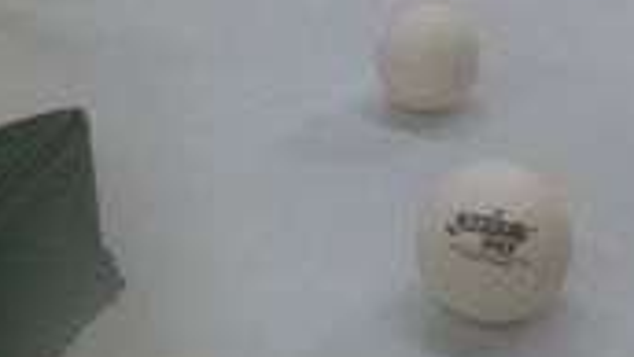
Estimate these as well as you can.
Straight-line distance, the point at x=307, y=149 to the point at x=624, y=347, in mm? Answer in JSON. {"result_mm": 129}
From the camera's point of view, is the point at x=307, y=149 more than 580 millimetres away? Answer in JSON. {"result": false}
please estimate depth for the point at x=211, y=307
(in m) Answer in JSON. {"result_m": 0.22}
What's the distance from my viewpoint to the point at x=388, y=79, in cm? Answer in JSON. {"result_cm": 29}
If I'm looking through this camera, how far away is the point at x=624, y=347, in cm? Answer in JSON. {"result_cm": 20}
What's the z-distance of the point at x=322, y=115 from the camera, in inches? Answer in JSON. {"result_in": 12}
